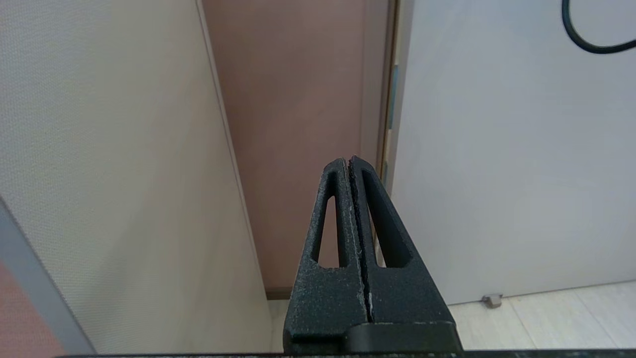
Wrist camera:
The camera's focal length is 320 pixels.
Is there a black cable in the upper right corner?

Yes, there is.

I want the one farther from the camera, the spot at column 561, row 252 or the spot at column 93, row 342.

the spot at column 561, row 252

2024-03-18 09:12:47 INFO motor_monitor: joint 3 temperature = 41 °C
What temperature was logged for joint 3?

The logged temperature for joint 3 was 41 °C.

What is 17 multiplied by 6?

17 multiplied by 6 is 102.

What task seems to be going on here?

No clear task is under way, as the gripper is just closed and holding nothing visible.

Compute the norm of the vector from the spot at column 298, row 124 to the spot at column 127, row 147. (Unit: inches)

17.0 inches

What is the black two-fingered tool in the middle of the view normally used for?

Gripping and picking up objects.

